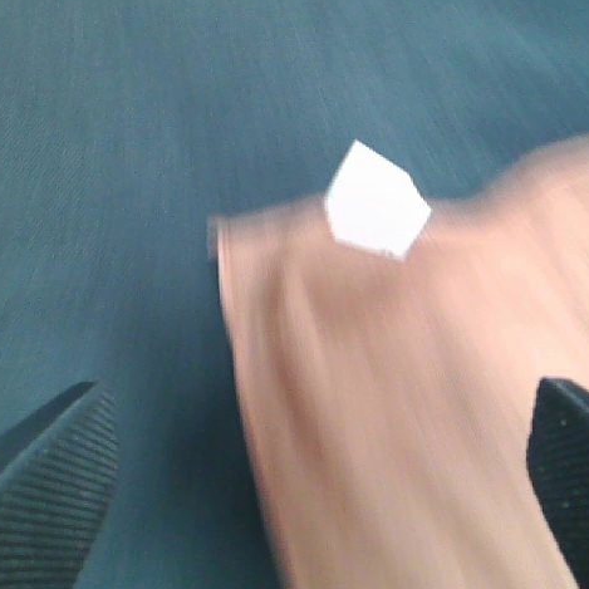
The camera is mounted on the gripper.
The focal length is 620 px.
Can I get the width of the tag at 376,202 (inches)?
1.8 inches
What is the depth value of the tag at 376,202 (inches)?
10.6 inches
